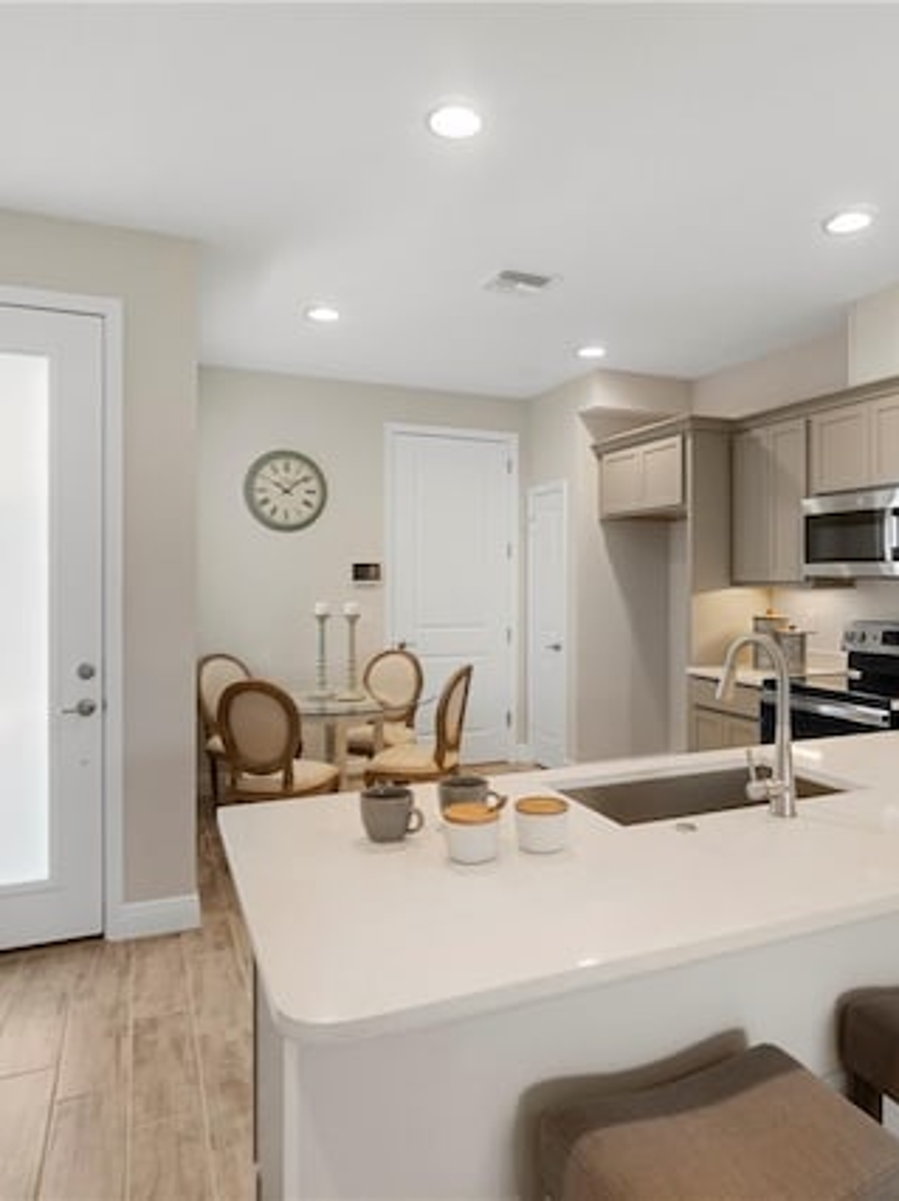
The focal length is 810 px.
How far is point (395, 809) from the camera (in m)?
1.524
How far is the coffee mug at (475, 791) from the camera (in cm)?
163.1
